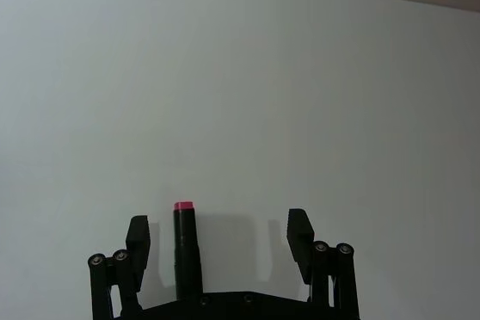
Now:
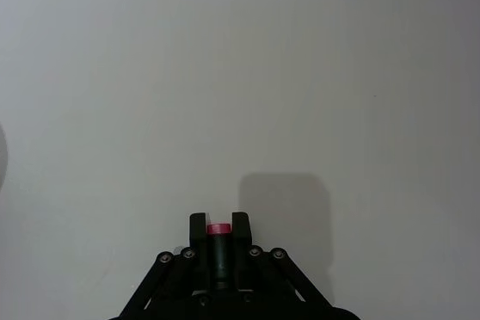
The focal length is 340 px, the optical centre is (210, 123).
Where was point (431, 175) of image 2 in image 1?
[337, 205]
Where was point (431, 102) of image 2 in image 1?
[345, 149]
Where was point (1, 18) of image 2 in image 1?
[9, 26]
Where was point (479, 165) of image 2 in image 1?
[373, 201]
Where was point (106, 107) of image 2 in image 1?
[89, 114]
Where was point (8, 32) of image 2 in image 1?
[13, 38]
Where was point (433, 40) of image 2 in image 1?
[353, 102]
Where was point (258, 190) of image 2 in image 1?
[204, 198]
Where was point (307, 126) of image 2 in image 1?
[249, 153]
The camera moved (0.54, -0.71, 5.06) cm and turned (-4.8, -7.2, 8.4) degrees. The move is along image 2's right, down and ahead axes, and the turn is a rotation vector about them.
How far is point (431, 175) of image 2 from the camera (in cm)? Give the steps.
Same point in image 1: (337, 205)
Lens distortion: small
With the camera's turn undone = (337, 205) rotated by (4.8, 7.2, -8.4) degrees = (395, 156)
Shift in x = 395 - 431 = -36 px
Pixels from centre = 395 - 210 = 185 px
Depth = (focal length · move right - pixels from centre · move ahead) / shift = (340 · 0.54 - 185 · 5.06) / (-36) = (183.6 - 936.1) / (-36) = -752.5 / (-36) = 20.9 cm
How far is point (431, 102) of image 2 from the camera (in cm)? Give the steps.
Same point in image 1: (345, 149)
Lens distortion: small
With the camera's turn undone = (345, 149) rotated by (4.8, 7.2, -8.4) degrees = (398, 97)
Shift in x = 398 - 431 = -33 px
Pixels from centre = 398 - 210 = 188 px
Depth = (focal length · move right - pixels from centre · move ahead) / shift = (340 · 0.54 - 188 · 5.06) / (-33) = (183.6 - 951.28) / (-33) = -767.68 / (-33) = 23.3 cm
